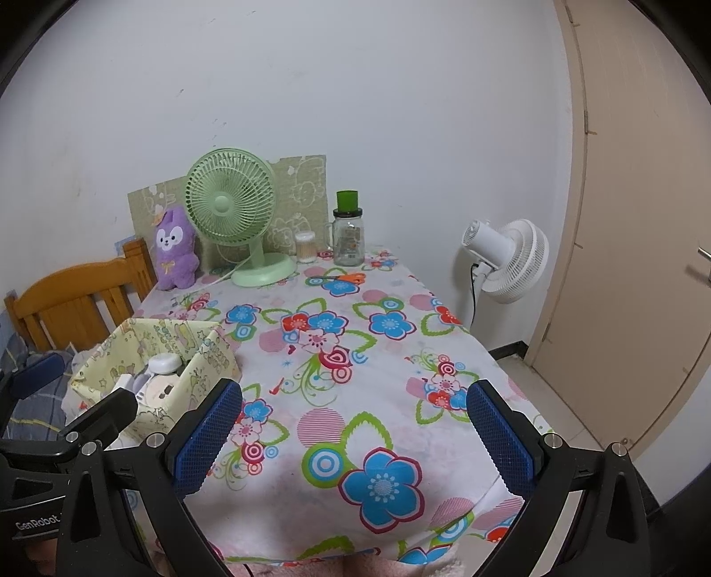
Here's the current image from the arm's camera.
Query: I need the actual distance from point x=339, y=340 to point x=310, y=352, not the on-screen one. Use centimetres.
Result: distance from point x=339, y=340 to point x=310, y=352 is roughly 5.6 cm
Query: need distance point x=282, y=274 to point x=278, y=182
Use centimetres.
Result: Straight-line distance, point x=282, y=274 to point x=278, y=182: 26.1 cm.
Query: What is the distance between the camera and point x=278, y=182 (centimetres)?
Result: The camera is separated from point x=278, y=182 by 66.9 cm.
Query: Farther one, point x=406, y=136 or point x=339, y=340?
Result: Out of point x=406, y=136 and point x=339, y=340, the one further from the camera is point x=406, y=136.
Query: need distance point x=290, y=523 to point x=529, y=347
Use centimetres.
Result: The distance separating point x=290, y=523 and point x=529, y=347 is roughly 148.9 cm.
